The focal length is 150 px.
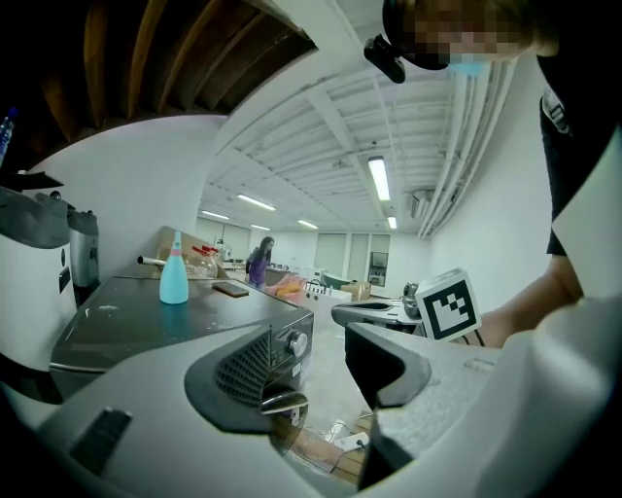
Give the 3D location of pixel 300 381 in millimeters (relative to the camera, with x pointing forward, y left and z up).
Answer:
(382, 34, -431)

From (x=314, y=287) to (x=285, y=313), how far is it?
9.939 ft

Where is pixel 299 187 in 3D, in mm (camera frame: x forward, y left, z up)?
(3514, 290, 1595)

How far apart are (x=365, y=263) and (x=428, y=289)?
204.75 inches

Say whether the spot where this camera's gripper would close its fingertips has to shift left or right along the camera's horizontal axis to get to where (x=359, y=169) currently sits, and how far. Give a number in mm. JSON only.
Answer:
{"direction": "right", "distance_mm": 729}

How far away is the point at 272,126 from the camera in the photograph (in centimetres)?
162.3

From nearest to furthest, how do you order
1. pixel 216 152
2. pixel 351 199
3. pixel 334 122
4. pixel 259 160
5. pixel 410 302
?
1. pixel 410 302
2. pixel 334 122
3. pixel 216 152
4. pixel 259 160
5. pixel 351 199

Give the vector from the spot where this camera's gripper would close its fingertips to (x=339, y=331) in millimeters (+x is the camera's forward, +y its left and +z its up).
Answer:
(2596, -566, -1586)

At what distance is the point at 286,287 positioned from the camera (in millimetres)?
3055

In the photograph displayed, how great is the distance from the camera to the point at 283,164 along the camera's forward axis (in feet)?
8.500

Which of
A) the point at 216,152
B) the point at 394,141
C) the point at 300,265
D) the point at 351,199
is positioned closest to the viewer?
the point at 394,141

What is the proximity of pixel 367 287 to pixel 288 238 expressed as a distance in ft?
11.661

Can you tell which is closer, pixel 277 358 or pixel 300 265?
pixel 277 358

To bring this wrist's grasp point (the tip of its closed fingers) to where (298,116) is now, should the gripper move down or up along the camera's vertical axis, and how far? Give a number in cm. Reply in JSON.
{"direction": "up", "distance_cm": 170.5}

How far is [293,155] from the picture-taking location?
7.403 ft

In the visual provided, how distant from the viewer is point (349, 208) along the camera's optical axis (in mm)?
4400

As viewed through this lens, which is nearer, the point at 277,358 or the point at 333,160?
the point at 277,358

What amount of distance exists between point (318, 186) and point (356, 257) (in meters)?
2.931

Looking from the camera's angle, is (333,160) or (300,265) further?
(300,265)

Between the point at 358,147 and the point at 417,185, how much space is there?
154.9cm

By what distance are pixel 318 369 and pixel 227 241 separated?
5.529m

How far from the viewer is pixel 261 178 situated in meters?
2.818

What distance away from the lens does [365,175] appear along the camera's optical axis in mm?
2195

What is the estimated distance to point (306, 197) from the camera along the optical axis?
13.040ft

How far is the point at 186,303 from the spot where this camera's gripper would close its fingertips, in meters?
0.432

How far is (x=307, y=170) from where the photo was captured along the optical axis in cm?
270.8

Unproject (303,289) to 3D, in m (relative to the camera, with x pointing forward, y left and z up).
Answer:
(3.230, 0.171, -0.887)
